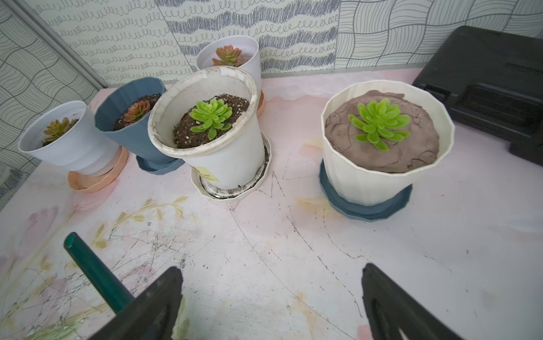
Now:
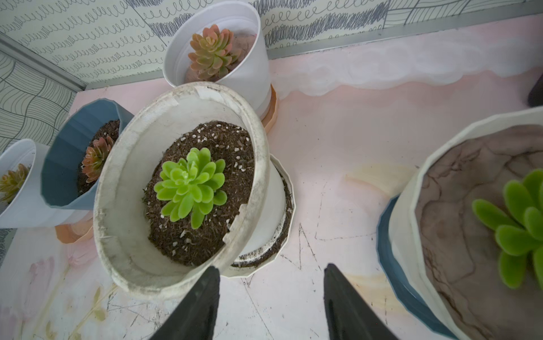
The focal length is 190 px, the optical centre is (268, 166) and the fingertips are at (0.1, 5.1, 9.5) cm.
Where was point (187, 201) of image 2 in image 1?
[208, 121]
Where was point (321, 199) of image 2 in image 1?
[288, 156]
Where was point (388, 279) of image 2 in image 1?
[326, 196]
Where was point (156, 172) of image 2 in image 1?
[184, 117]
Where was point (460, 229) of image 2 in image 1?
[347, 132]
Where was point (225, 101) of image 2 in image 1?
[236, 75]
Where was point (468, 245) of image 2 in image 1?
[349, 137]
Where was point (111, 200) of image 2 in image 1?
[158, 121]
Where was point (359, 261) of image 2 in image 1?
[309, 189]
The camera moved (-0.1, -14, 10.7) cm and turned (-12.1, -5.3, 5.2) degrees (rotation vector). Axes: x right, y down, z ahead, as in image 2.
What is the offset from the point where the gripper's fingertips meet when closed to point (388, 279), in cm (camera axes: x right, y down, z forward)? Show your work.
Same point in image 1: (326, 196)
Lens distortion: small
With the camera's turn undone = (326, 196) rotated by (12.1, 5.3, -5.2) degrees = (346, 150)
Parallax in y = 150 − 279 = -129 px
Pixels from centre = 150 − 166 = -16 px
Depth = (focal length × move down − pixels from centre × move ahead) ÷ parallax = (190 × (-14) − (-16) × 10.7) ÷ (-129) = (-2660 − (-171.2)) ÷ (-129) = -2488.8 ÷ (-129) = 19.3 cm
Right of the camera ≈ 12.2 cm
Down from the camera ≈ 10.7 cm
From the fingertips = (right, down, depth) − fingertips = (12.2, 10.7, 19.3) − (0.1, 5.1, 9.5) = (12.1, 5.6, 9.8) cm
Between the fingers? no
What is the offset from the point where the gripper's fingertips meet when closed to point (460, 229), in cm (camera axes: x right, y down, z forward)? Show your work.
Same point in image 1: (347, 132)
Lens distortion: small
With the camera's turn undone = (347, 132) rotated by (12.1, 5.3, -5.2) degrees = (369, 77)
Parallax in y = 77 − 229 = -152 px
Pixels from centre = 77 − 166 = -89 px
Depth = (focal length × move down − pixels from centre × move ahead) ÷ parallax = (190 × (-14) − (-89) × 10.7) ÷ (-152) = (-2660 − (-952.3)) ÷ (-152) = -1707.7 ÷ (-152) = 11.2 cm
Right of the camera ≈ 11.3 cm
Down from the camera ≈ 3.5 cm
From the fingertips = (right, down, depth) − fingertips = (11.3, 3.5, 11.2) − (0.1, 5.1, 9.5) = (11.2, -1.6, 1.7) cm
Between the fingers? no
